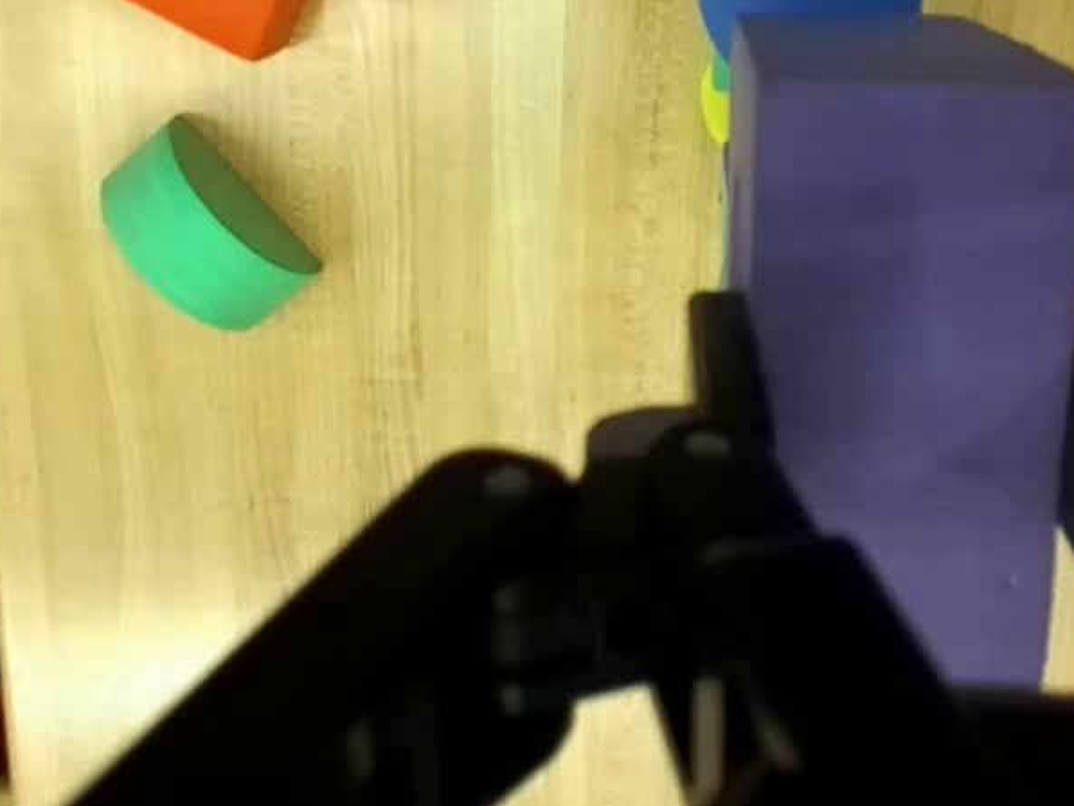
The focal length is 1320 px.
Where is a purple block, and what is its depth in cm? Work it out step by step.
Location: (916, 128)
Edges: (758, 339), (1071, 357)
Size in the image = sqrt((1071 - 758)**2 + (357 - 339)**2) = 314 px
Actual size ~ 3.7 cm
Distance = focal length * actual size / size in the image = 1320 * 3.7 / 314 = 15.6 cm
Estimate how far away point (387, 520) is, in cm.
11.2
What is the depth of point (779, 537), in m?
0.10
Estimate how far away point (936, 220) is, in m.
0.15
